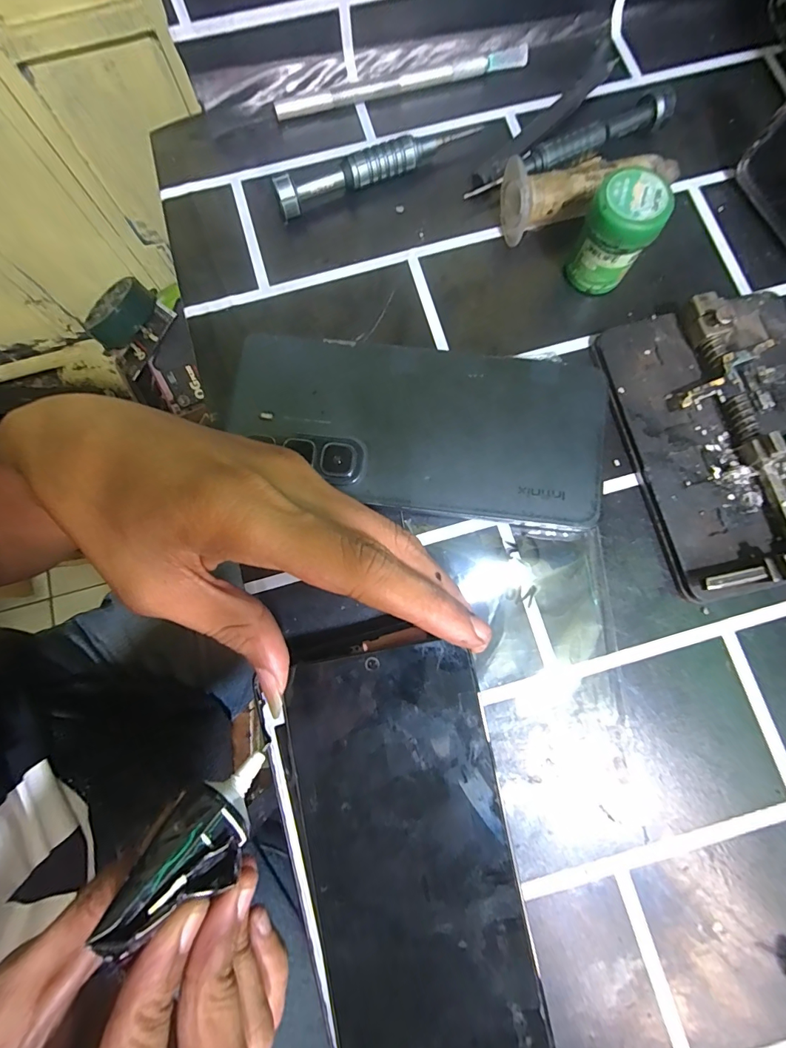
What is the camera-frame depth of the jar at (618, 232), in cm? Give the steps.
Opposite edges: (654, 172), (578, 292)
Actual size across the line of sight ≈ 6.4 cm
Apparent size = √((654 − 578)² + (292 − 172)²) = 142 px
Focal length ≈ 420 px
Depth = focal length × actual size ÷ apparent size = 420 × 6.4 ÷ 142 = 18.9 cm
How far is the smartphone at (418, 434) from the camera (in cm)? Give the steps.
Opposite edges: (228, 417), (603, 453)
Actual size across the line of sight ≈ 16.9 cm
Apparent size = √((603 − 228)² + (453 − 417)²) = 377 px
Depth = focal length × actual size ÷ apparent size = 420 × 16.9 ÷ 377 = 18.8 cm
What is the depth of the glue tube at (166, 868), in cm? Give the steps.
Opposite edges: (253, 753), (138, 950)
Actual size across the line of sight ≈ 7.1 cm
Apparent size = √((253 − 138)² + (950 − 753)²) = 228 px
Depth = focal length × actual size ÷ apparent size = 420 × 7.1 ÷ 228 = 13.1 cm
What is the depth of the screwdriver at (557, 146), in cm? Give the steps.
Opposite edges: (463, 196), (676, 99)
Actual size across the line of sight ≈ 11.9 cm
Apparent size = √((676 − 463)² + (196 − 99)²) = 234 px
Depth = focal length × actual size ÷ apparent size = 420 × 11.9 ÷ 234 = 21.4 cm
